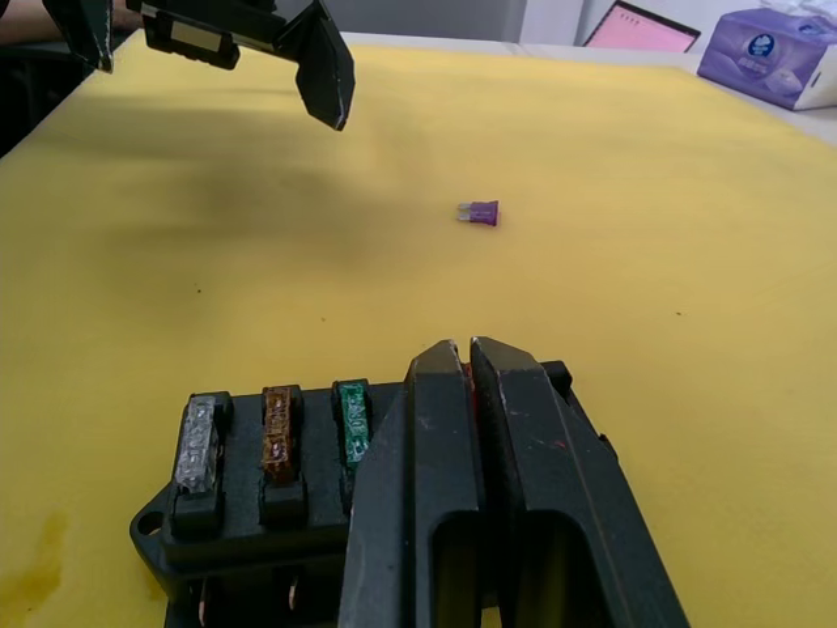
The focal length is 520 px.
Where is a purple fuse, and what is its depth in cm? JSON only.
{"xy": [475, 212], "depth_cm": 22.6}
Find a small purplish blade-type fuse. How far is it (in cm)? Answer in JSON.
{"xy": [196, 467], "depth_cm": 9.8}
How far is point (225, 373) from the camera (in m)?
0.14
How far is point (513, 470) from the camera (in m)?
0.06
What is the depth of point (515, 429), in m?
0.07
